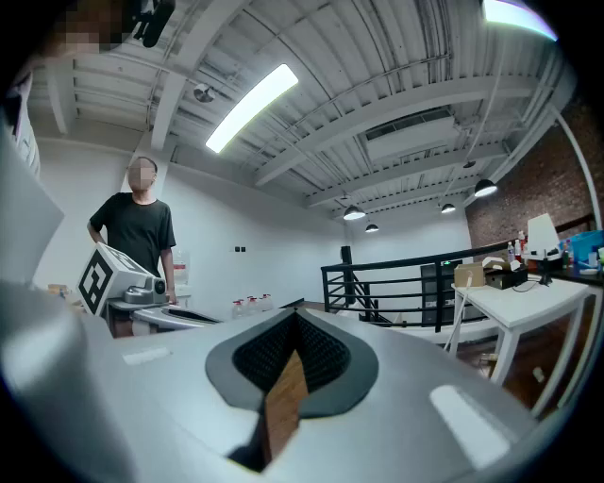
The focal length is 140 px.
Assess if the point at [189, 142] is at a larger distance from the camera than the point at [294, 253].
No

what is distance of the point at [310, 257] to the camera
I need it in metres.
4.14

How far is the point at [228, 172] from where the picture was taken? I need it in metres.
2.36

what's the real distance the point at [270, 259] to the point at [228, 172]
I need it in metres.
1.92

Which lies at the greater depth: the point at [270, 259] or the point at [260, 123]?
point at [270, 259]

